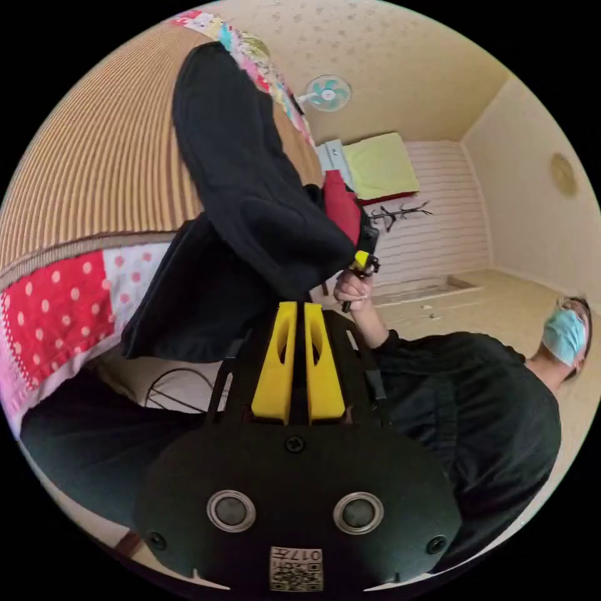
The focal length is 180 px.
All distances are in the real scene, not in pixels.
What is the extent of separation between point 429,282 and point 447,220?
100.5 cm

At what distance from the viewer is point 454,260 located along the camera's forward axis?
6.750 feet

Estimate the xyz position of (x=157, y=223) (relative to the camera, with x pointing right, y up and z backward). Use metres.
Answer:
(-0.155, 0.090, -0.137)

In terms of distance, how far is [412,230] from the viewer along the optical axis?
6.901 feet

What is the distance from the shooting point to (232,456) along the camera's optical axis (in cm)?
4.1

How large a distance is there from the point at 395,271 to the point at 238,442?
2.783m

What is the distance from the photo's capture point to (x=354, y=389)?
0.068 meters

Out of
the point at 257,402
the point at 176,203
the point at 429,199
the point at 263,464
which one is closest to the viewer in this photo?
the point at 263,464

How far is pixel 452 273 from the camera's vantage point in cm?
212.5

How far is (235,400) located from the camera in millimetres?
62

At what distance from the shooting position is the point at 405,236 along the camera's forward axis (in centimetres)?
216.3

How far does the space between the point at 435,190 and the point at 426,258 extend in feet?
3.498

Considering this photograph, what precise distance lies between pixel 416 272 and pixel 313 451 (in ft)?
9.432

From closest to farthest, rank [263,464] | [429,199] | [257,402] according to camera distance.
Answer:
[263,464], [257,402], [429,199]

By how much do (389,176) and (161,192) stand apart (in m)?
2.540

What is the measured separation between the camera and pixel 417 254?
2.202m

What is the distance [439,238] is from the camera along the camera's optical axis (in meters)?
2.031

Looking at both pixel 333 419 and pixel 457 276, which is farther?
pixel 457 276

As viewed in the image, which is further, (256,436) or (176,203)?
(176,203)

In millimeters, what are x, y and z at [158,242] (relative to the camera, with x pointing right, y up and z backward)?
(-154, 69, -143)

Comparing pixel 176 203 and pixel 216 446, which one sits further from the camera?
pixel 176 203

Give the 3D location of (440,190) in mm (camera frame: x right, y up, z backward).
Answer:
(2022, 1716, -1779)

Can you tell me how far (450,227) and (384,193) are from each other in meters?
1.188
